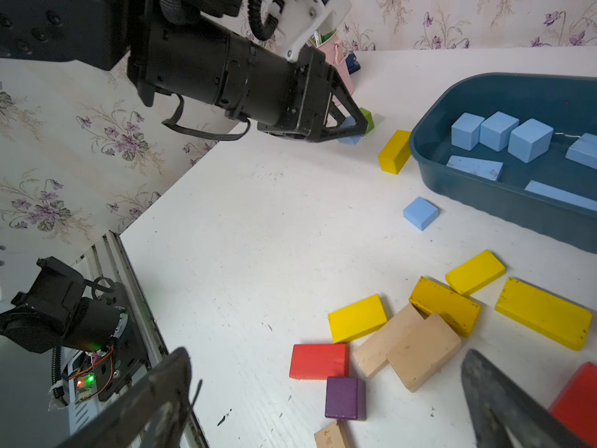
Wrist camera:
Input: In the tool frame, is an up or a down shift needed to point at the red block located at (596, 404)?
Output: down
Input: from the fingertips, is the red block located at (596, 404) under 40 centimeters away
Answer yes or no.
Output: yes
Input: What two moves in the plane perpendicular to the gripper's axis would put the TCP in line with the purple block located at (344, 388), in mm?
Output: 13 millimeters right, 141 millimeters down
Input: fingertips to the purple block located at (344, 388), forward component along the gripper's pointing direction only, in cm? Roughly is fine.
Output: 8 centimeters
